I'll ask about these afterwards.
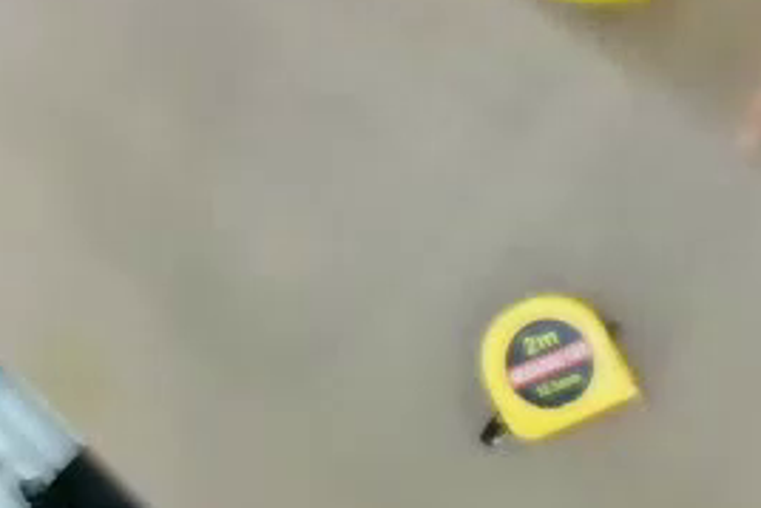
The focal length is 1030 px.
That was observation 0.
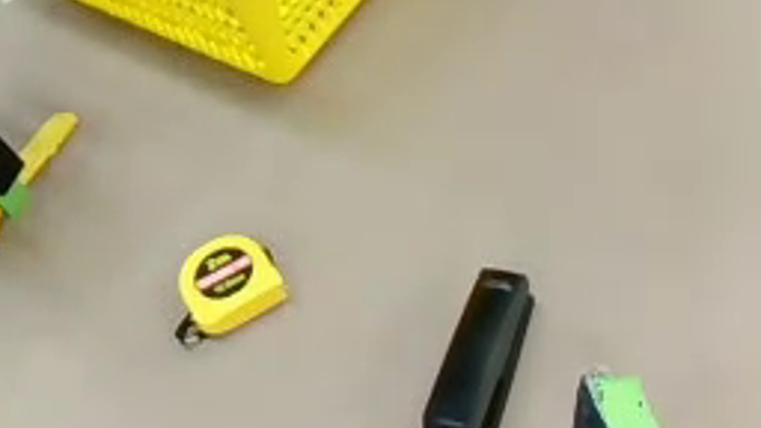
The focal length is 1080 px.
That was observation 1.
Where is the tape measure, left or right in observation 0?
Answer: right
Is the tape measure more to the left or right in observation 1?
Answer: left
